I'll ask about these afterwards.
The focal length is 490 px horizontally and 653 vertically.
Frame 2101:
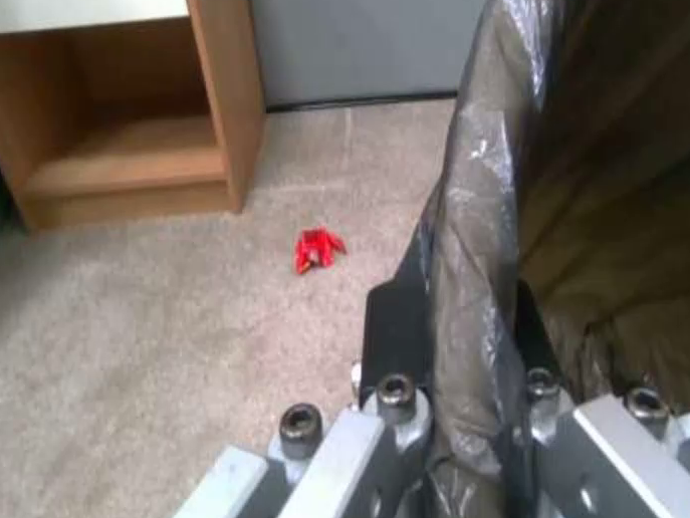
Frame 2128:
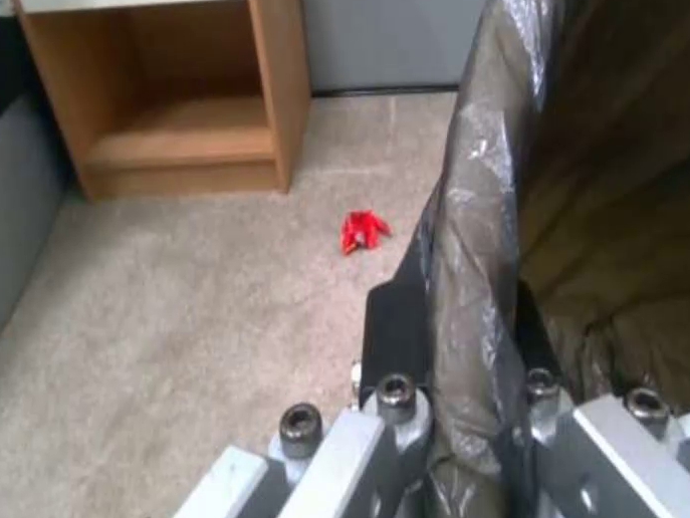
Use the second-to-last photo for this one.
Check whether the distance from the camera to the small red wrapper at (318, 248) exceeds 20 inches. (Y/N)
Y.
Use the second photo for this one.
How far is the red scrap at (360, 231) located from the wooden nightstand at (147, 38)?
Estimated: 27.0 inches.
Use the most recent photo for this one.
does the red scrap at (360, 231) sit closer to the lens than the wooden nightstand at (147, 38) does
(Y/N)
Y.
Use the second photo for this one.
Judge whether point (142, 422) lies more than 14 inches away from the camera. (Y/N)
Y.
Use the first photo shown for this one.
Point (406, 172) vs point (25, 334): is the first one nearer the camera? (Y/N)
N.
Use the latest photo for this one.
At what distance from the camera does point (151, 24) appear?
46.6 inches from the camera.
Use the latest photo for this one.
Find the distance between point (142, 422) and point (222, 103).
approx 23.3 inches
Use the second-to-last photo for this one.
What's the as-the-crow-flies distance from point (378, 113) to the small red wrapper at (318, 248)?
My estimate is 17.0 inches.
